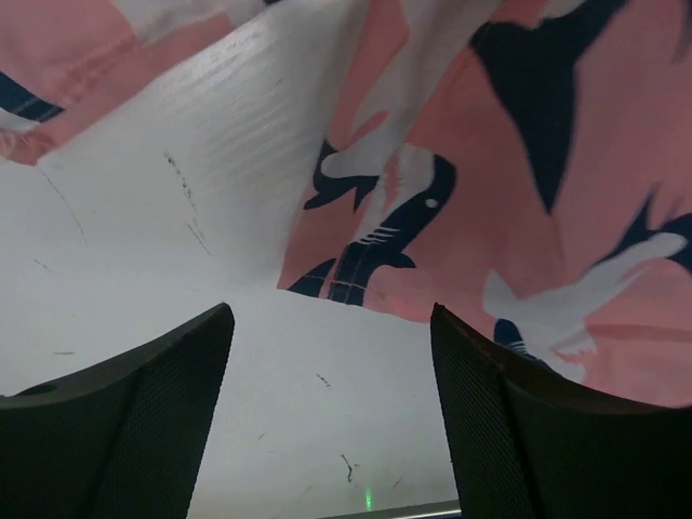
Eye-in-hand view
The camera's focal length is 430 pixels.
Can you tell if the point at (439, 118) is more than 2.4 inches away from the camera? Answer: yes
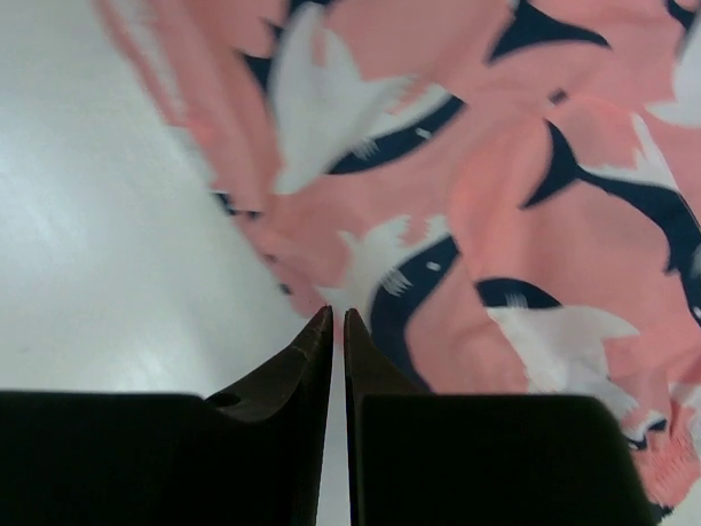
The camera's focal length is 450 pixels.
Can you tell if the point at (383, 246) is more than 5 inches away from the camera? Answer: yes
